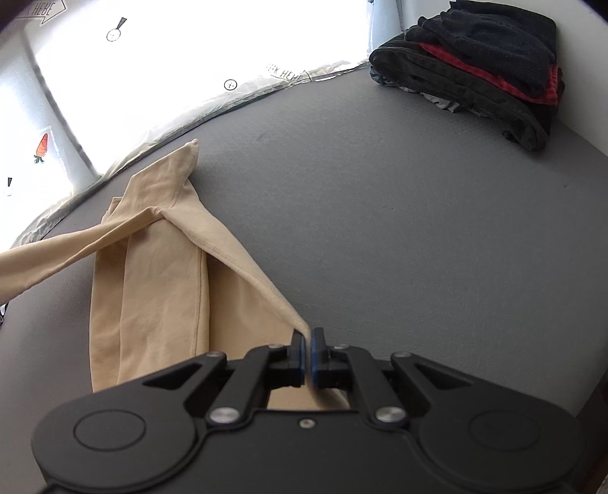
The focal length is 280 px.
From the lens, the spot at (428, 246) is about 24.9 cm away.
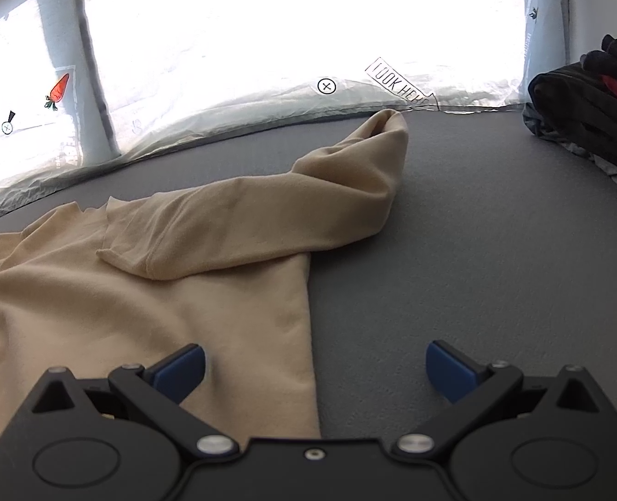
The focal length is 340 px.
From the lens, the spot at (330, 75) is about 50.5 cm away.
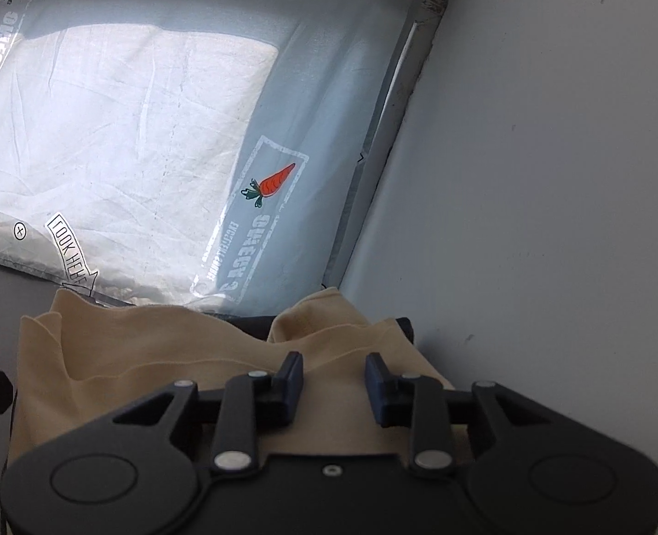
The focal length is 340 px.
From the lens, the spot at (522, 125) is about 16.7 cm away.
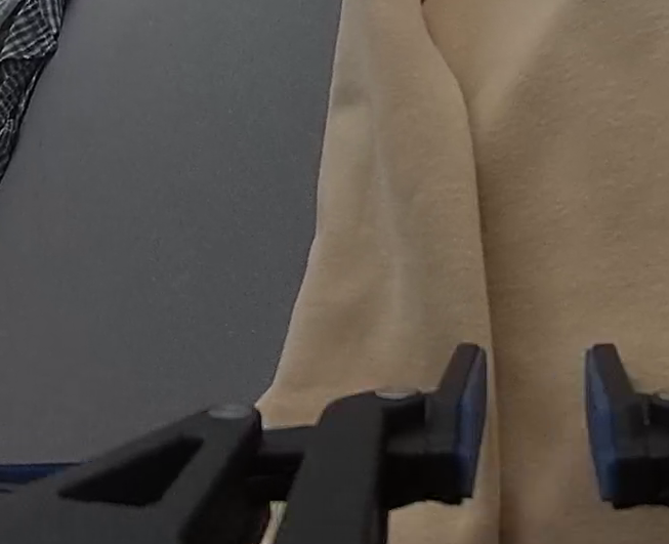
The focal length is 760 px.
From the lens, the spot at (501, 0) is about 22.5 cm away.
